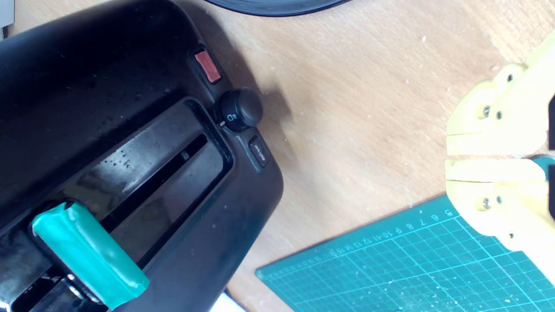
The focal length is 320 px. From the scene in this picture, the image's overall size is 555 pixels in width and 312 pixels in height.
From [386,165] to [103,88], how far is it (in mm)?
251

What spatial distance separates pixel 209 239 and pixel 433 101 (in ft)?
0.689

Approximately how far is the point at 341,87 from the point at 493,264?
0.769 ft

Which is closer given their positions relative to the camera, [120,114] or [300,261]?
[120,114]

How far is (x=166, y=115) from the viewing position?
0.240 metres

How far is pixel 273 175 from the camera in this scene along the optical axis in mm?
326

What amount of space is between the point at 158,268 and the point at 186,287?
2.9 cm

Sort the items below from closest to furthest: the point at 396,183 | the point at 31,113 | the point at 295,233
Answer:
the point at 31,113, the point at 396,183, the point at 295,233

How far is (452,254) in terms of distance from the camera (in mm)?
337

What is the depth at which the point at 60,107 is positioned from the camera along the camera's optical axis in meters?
0.186

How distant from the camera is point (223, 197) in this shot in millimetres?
268

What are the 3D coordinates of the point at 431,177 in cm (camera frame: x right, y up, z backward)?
(15.1, -1.1, -30.0)

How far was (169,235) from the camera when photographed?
0.738ft

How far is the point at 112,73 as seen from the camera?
21.5 centimetres

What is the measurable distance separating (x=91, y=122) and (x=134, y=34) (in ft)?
0.255

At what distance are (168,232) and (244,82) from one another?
0.180m

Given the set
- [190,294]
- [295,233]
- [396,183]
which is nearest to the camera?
[190,294]

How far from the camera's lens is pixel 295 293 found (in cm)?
53.1

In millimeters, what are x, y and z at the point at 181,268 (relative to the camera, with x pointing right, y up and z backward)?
(-62, -73, -227)

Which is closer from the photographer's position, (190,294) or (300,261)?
(190,294)

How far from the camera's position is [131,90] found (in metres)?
0.222

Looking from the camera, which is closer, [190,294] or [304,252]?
[190,294]

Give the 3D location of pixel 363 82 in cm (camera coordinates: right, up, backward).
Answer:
(8.2, 7.1, -27.8)
